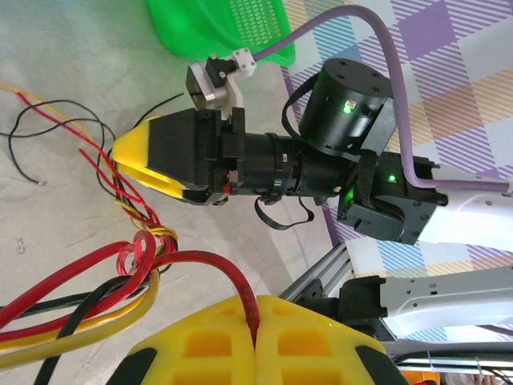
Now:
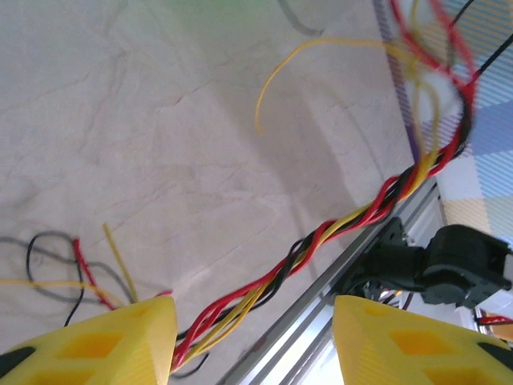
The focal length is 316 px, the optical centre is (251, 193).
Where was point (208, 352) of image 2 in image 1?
hidden
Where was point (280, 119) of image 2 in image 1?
hidden
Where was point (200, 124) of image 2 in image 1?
hidden
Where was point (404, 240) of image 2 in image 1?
[324, 300]
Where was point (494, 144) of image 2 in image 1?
hidden
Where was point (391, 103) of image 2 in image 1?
hidden
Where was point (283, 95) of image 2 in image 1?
hidden
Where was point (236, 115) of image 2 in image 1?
hidden
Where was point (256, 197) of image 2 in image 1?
[202, 237]
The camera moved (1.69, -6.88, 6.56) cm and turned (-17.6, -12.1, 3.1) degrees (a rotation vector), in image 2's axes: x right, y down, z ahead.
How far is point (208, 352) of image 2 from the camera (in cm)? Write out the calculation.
Match in image 1: hidden, so can't triangulate
Estimated depth ≈ 26.7 cm
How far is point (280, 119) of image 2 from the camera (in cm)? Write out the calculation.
Match in image 1: hidden, so can't triangulate
Estimated depth ≈ 35.4 cm
